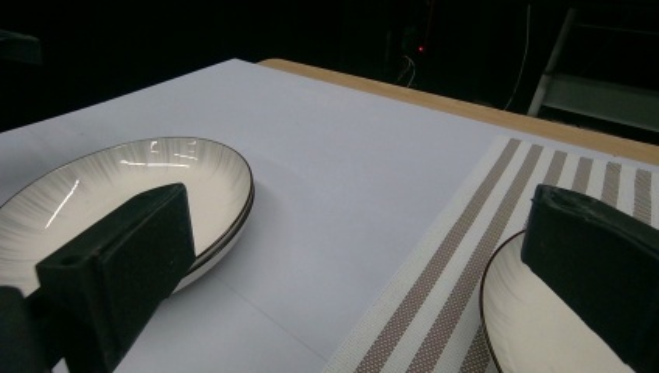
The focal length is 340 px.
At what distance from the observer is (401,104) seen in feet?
1.51

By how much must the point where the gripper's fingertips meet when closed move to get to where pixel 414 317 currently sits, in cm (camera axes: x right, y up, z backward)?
(4.4, -7.4, -9.4)

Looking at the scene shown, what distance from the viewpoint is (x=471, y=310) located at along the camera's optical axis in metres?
0.21

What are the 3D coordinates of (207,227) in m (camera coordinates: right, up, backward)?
(-0.094, -0.032, -0.261)

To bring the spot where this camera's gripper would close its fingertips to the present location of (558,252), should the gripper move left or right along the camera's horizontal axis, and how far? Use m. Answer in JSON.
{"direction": "right", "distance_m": 0.043}

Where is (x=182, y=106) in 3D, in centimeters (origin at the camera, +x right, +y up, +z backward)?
(-20.3, 11.1, -46.8)

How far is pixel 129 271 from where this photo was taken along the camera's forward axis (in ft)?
0.20

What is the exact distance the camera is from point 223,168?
297 mm

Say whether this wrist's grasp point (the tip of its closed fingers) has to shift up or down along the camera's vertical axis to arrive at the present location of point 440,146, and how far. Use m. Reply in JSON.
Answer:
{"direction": "up", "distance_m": 0.050}

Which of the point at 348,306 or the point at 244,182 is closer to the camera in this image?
the point at 348,306

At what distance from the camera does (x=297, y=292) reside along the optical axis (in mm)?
224

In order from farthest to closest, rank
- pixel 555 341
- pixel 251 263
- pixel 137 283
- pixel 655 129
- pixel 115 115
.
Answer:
1. pixel 655 129
2. pixel 115 115
3. pixel 251 263
4. pixel 555 341
5. pixel 137 283

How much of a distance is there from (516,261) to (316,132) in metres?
0.25

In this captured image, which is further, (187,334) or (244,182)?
(244,182)

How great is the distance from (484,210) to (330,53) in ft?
4.45

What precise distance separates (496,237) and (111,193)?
326mm

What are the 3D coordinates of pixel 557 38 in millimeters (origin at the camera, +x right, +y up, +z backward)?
(918, 596, -1347)

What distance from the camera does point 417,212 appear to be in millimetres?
286

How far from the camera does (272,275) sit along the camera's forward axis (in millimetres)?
236

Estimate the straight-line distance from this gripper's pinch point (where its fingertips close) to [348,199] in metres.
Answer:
0.19

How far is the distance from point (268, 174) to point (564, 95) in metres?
1.57

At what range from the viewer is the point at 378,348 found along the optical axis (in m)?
0.19

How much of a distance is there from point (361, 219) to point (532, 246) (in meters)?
0.20

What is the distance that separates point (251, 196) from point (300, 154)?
12.9 centimetres

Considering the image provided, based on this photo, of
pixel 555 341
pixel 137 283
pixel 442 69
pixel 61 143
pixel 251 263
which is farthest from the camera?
pixel 442 69

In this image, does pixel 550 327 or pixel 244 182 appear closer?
pixel 550 327

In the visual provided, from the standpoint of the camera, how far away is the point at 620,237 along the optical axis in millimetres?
62
